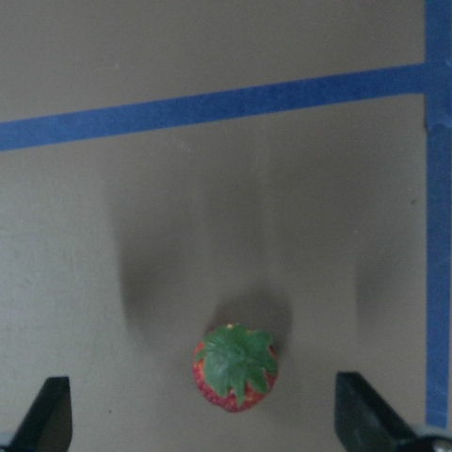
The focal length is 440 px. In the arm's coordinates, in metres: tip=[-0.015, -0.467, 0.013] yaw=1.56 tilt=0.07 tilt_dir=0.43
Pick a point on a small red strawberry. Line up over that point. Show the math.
Small red strawberry: pixel (235, 366)
Going straight down, the gripper lands at: (199, 382)
Error right in the image ≈ 0.012 m
Error up in the image ≈ 0.008 m
Image right, in the arm's axes = (cos(yaw), sin(yaw)) = (cos(1.56), sin(1.56)) = (0.011, 1.000)
Image up, in the arm's axes = (-sin(yaw), cos(yaw)) = (-1.000, 0.011)
Move = error right × image right + error up × image up = 0.012 × (0.011, 1.000) + 0.008 × (-1.000, 0.011) = (-0.008, 0.012) m
New position = tip + move = (-0.015, -0.467) + (-0.008, 0.012) = (-0.023, -0.455) m
Distance to move = √((-0.008)² + 0.012²) = 0.014 m
Lined up before moving (within 0.02 m)? 0.014 < 0.02, so yes
